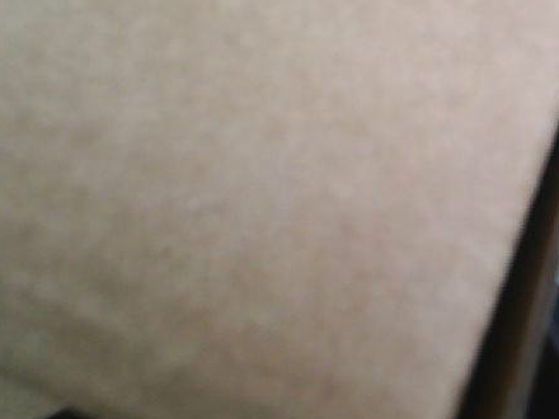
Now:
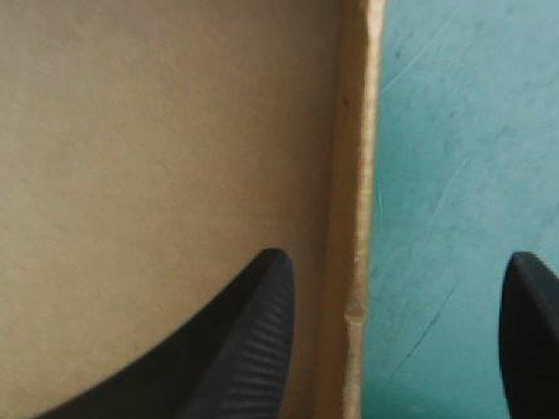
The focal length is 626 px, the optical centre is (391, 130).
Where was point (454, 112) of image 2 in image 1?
out of view
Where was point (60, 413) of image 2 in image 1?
on the gripper
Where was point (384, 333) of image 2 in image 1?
out of view
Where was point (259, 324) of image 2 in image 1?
on the gripper
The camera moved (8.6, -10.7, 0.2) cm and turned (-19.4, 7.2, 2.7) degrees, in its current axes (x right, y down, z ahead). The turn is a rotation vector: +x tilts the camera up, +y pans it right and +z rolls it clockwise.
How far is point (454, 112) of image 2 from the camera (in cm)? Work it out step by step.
Same point in image 1: out of view, so can't triangulate
Depth ~ 23.3 cm
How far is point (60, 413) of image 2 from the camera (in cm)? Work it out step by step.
Same point in image 1: it moves with the camera, so can't triangulate
Depth ~ 6.8 cm
